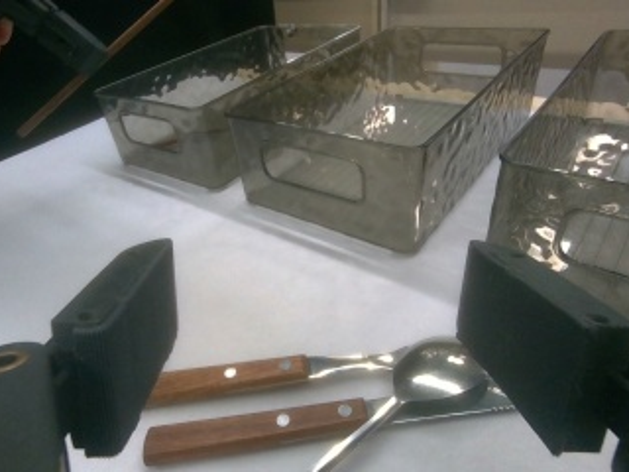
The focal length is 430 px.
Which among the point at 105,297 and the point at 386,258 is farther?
the point at 386,258

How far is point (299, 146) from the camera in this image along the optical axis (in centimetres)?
27.7

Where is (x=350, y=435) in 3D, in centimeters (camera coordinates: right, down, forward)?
(1.5, 8.6, 18.6)

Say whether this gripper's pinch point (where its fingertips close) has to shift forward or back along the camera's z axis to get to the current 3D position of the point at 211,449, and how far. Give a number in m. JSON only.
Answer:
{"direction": "forward", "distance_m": 0.065}

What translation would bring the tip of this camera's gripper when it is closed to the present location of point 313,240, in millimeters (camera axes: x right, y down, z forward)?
(0, -3, 189)

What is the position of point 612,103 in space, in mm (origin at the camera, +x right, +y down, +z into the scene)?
(258, -116, 394)

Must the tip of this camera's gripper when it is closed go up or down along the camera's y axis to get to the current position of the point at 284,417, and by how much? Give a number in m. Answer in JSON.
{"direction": "down", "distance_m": 0.073}

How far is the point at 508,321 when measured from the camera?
0.090 meters

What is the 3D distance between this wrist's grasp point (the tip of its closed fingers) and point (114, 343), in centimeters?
5.8

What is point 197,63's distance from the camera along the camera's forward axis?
488 mm

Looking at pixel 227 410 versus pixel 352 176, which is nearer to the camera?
pixel 227 410

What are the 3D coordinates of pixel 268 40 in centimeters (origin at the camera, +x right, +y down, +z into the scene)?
(-6.2, -26.0, 56.2)

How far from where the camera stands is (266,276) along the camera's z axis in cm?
27.7

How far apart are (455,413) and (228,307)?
5.33 inches

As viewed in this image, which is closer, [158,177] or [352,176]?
[352,176]

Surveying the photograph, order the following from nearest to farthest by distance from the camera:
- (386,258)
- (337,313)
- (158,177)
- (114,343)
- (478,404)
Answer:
(114,343), (478,404), (337,313), (386,258), (158,177)

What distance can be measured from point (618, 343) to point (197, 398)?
176 millimetres

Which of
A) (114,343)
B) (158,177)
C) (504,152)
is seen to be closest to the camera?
(114,343)

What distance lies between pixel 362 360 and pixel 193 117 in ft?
0.742

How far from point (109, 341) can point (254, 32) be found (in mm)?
567

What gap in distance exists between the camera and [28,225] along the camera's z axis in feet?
1.165

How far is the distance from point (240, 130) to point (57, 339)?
25.9 cm

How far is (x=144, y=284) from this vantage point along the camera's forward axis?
76 mm

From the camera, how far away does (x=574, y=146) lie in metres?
0.374

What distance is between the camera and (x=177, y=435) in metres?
0.181

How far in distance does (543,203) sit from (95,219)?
1.081 feet

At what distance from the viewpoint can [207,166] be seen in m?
0.357
